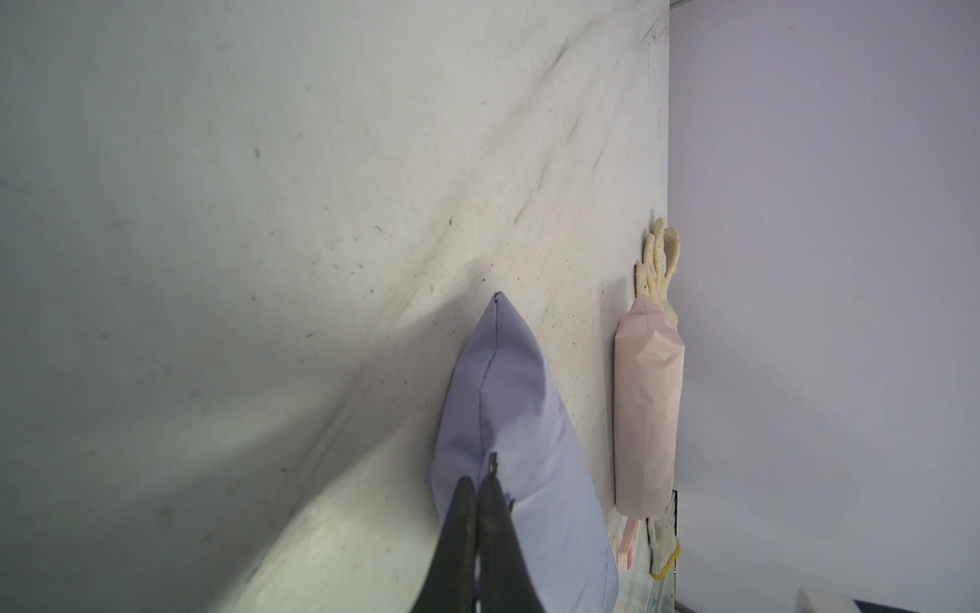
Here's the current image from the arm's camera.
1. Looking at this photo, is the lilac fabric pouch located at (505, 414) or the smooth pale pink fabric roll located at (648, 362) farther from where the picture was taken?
smooth pale pink fabric roll
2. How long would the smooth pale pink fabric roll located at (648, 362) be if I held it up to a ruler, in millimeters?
180
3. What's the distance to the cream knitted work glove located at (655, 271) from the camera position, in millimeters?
365
